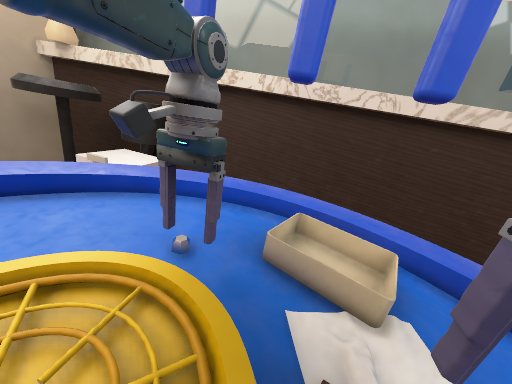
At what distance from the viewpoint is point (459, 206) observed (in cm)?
134.1

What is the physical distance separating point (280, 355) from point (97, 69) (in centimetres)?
237.4

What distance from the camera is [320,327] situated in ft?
0.770

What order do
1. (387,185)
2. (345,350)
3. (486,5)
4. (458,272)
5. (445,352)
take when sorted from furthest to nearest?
(387,185)
(486,5)
(458,272)
(345,350)
(445,352)

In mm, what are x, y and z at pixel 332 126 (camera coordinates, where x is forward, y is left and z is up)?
(1394, -527, 451)

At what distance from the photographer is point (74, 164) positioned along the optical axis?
0.446 metres

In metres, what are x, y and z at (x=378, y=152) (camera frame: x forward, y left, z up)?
(1.369, -0.828, 0.267)

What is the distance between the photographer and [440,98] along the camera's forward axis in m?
0.409

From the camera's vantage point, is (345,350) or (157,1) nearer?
(157,1)

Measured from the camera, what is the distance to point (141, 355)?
5.20 inches

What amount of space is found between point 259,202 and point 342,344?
337 mm

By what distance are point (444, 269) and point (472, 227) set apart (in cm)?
152.3

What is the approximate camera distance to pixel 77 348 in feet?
0.399

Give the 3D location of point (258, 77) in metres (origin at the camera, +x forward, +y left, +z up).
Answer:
(1.358, -0.017, 0.768)

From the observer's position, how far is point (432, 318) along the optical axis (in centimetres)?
28.2

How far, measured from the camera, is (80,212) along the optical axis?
365 millimetres

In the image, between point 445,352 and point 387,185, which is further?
point 387,185

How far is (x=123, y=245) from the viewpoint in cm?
30.6

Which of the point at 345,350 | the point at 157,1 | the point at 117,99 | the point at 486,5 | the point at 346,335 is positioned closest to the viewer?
the point at 157,1

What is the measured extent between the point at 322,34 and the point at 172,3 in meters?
0.374

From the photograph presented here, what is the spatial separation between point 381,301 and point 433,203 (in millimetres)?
1556

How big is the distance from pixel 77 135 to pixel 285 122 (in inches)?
79.89

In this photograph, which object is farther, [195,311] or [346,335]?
[346,335]
